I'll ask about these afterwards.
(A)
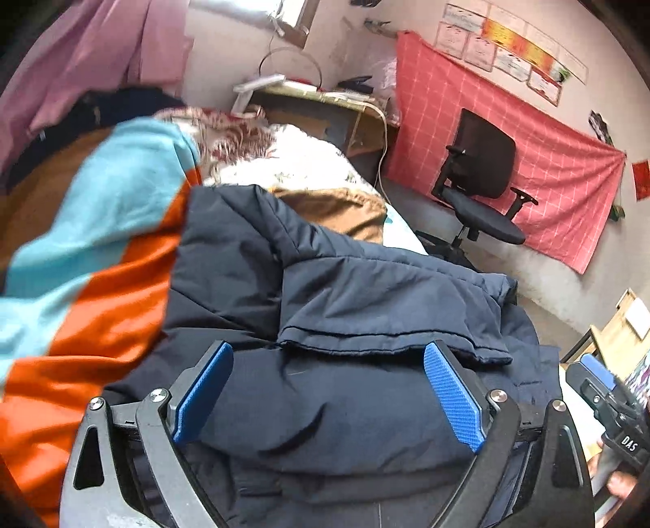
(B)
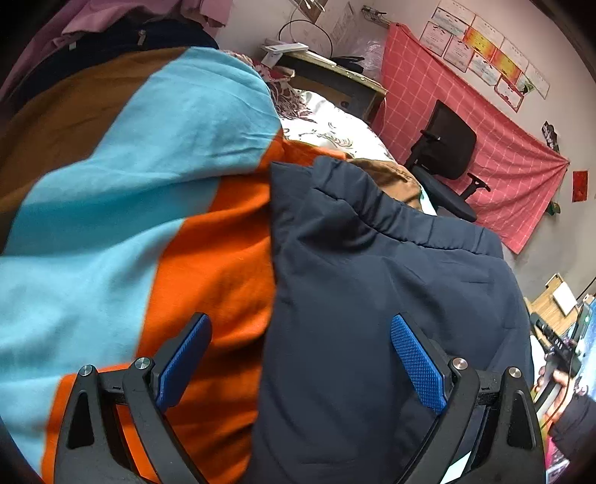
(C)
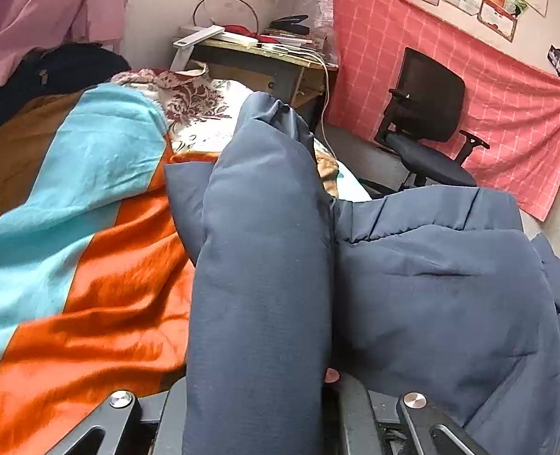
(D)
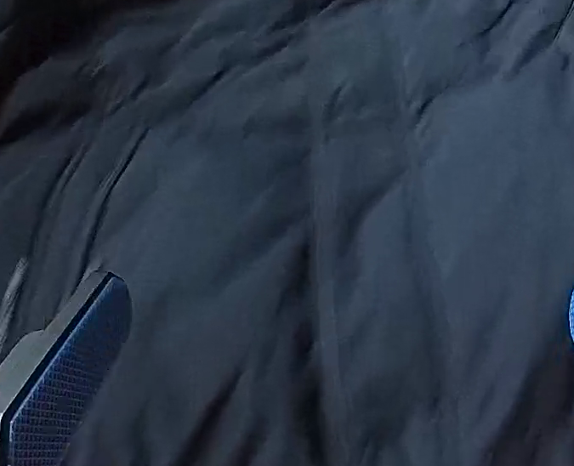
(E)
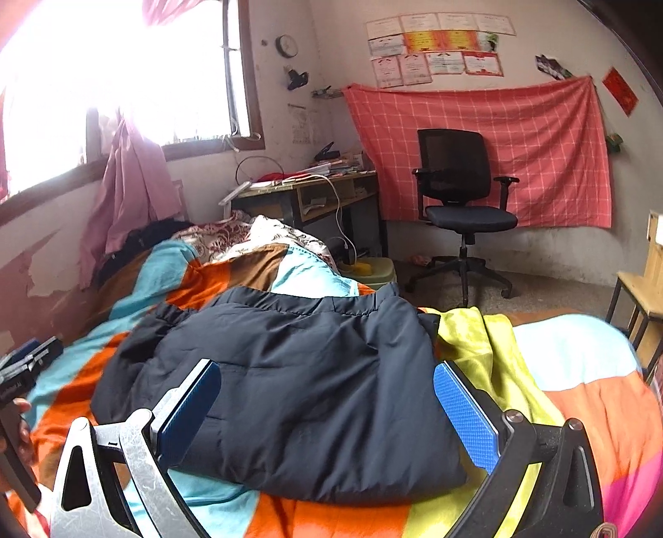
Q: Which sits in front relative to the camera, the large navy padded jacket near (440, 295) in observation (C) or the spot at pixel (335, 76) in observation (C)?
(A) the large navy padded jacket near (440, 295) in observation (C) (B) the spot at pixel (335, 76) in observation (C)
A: (A) the large navy padded jacket near (440, 295) in observation (C)
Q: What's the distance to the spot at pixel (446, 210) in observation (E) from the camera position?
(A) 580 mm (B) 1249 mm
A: (B) 1249 mm
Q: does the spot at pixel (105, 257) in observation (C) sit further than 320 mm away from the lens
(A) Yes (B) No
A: (B) No
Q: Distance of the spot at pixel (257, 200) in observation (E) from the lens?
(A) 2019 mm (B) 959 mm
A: (B) 959 mm
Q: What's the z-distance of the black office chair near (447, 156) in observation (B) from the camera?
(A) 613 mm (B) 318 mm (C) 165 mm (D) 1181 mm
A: (D) 1181 mm
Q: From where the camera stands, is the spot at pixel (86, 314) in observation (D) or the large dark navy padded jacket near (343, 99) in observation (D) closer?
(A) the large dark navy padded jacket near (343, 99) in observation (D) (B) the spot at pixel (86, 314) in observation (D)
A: (B) the spot at pixel (86, 314) in observation (D)
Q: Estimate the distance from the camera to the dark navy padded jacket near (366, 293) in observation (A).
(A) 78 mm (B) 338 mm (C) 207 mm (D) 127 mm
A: (C) 207 mm
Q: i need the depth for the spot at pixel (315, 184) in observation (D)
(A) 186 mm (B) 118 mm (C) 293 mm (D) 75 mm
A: (C) 293 mm
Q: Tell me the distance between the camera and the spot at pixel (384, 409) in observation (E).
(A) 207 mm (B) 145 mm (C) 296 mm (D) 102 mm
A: (A) 207 mm
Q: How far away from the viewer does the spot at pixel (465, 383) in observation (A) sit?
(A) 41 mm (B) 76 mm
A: (B) 76 mm
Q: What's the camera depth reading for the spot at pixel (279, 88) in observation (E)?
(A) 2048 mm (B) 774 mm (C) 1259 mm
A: (C) 1259 mm
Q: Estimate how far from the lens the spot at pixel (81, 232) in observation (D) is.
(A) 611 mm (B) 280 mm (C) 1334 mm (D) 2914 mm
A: (B) 280 mm
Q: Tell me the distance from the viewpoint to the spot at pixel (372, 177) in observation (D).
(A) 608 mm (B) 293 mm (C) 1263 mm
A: (B) 293 mm
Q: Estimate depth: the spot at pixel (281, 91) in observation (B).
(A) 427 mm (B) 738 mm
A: (A) 427 mm
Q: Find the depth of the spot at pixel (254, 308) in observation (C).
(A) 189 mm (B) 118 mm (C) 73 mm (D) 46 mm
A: (C) 73 mm
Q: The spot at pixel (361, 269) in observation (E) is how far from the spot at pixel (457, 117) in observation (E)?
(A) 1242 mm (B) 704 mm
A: (A) 1242 mm
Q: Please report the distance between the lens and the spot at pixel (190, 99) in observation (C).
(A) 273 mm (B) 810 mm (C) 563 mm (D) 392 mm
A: (C) 563 mm
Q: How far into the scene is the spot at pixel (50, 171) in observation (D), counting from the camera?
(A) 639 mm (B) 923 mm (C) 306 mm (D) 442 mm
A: (C) 306 mm
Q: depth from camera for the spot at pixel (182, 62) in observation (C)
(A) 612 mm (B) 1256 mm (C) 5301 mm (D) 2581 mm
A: (A) 612 mm
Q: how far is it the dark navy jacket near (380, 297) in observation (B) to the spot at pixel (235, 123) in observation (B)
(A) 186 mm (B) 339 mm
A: (A) 186 mm
